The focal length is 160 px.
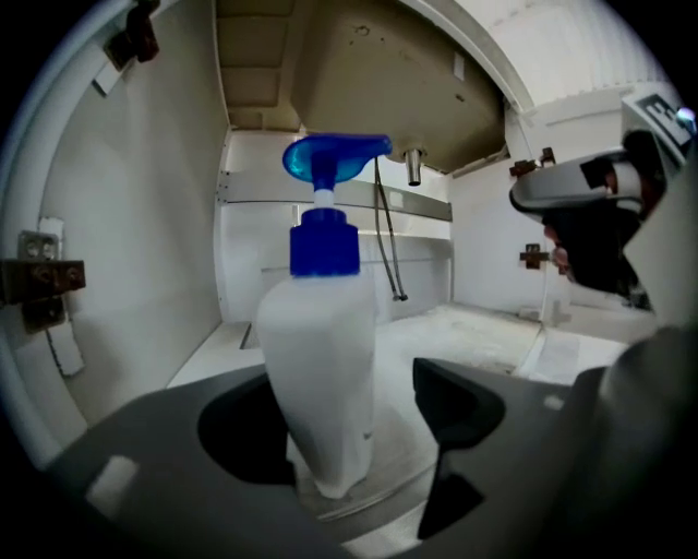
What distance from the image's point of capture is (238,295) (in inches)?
15.42

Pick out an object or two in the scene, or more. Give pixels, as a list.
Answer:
- bottle (322, 371)

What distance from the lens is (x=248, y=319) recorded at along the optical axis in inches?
16.18

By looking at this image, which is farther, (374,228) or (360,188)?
(374,228)

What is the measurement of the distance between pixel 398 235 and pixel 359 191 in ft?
0.703

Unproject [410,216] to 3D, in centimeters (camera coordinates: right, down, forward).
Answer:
(22.9, -24.1, 59.5)

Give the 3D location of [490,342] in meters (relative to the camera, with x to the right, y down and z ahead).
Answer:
(0.204, 0.093, 0.190)

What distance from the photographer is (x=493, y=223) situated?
288mm

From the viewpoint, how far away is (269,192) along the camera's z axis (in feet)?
1.217

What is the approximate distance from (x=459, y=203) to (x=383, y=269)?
31.2 centimetres

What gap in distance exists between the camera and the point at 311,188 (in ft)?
1.337

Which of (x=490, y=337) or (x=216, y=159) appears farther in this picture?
(x=216, y=159)

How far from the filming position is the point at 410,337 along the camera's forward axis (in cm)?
24.3

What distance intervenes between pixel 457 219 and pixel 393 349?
373mm

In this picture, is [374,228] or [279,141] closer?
[279,141]

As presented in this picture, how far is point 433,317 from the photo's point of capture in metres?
0.320

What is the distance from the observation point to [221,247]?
1.145ft

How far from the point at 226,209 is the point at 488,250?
64.4 centimetres
